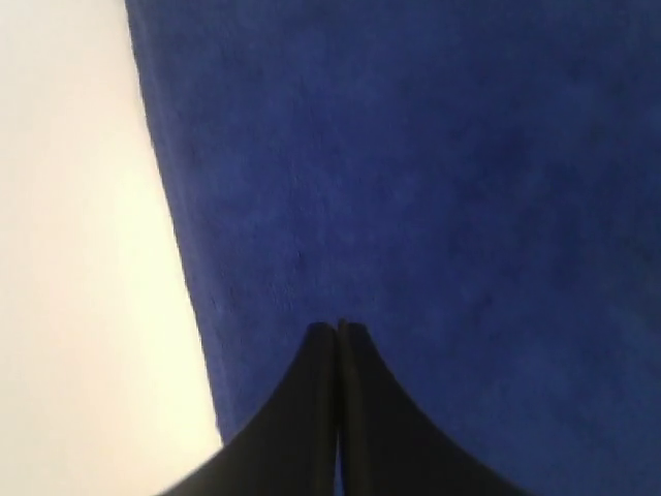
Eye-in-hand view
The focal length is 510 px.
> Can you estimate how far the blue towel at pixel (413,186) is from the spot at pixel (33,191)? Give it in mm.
137 mm
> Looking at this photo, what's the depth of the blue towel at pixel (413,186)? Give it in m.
0.180 m
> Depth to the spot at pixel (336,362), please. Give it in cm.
9.6 cm
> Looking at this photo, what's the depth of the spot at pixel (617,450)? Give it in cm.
17.8 cm
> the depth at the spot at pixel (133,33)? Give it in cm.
18.5 cm
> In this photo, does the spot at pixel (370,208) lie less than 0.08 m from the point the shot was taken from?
no
